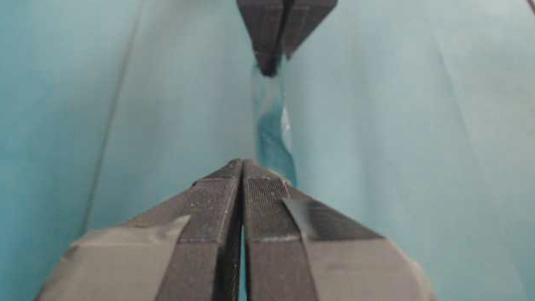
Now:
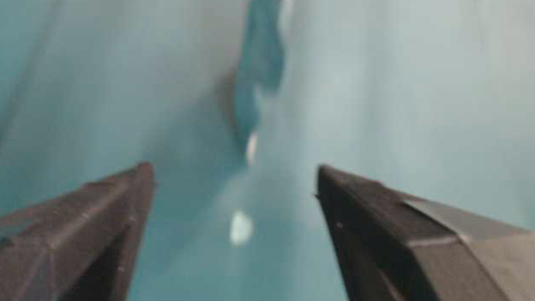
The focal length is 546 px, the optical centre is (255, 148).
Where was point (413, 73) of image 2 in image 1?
[402, 162]
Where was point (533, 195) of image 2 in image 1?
[526, 249]
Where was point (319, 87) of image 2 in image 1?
[323, 192]
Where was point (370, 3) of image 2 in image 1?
[356, 110]
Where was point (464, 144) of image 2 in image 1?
[456, 216]
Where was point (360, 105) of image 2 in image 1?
[361, 201]
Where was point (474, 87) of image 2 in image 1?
[458, 163]
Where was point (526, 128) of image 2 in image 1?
[510, 189]
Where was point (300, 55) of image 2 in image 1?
[303, 168]
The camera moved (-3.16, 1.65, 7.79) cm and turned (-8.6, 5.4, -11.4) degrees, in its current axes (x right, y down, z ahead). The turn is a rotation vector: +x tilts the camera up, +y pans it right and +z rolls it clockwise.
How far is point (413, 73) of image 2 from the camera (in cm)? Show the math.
Match in image 1: (402, 162)
Lens distortion: small
Without the rotation = (402, 162) rotated by (8.6, -5.4, 11.4) degrees = (351, 104)
Disparity in x = 351 - 413 = -62 px
Pixels from centre = 351 - 255 = 96 px
Depth = (focal length * move right - pixels from centre * move ahead) / disparity = (546 * (-3.16) - 96 * 7.79) / (-62) = (-1725.36 - 747.84) / (-62) = -2473.2 / (-62) = 39.9 cm
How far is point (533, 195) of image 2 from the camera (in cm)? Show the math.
Match in image 1: (526, 249)
Lens distortion: small
Without the rotation = (526, 249) rotated by (8.6, -5.4, 11.4) degrees = (444, 207)
Disparity in x = 444 - 533 = -89 px
Pixels from centre = 444 - 255 = 189 px
Depth = (focal length * move right - pixels from centre * move ahead) / disparity = (546 * (-3.16) - 189 * 7.79) / (-89) = (-1725.36 - 1472.31) / (-89) = -3197.67 / (-89) = 35.9 cm
